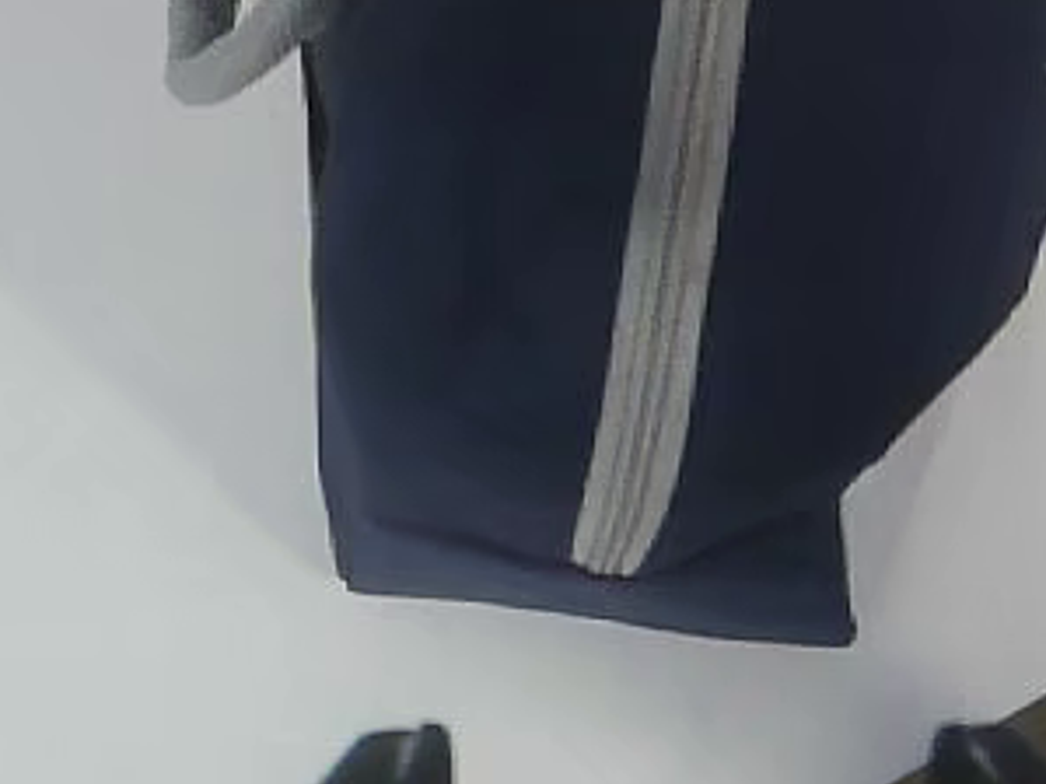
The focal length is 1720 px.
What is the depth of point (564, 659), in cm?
44.4
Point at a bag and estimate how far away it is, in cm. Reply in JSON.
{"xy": [571, 299], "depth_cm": 28.7}
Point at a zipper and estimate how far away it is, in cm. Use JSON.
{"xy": [641, 435], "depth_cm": 29.4}
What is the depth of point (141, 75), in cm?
48.6
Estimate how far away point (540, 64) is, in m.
0.28
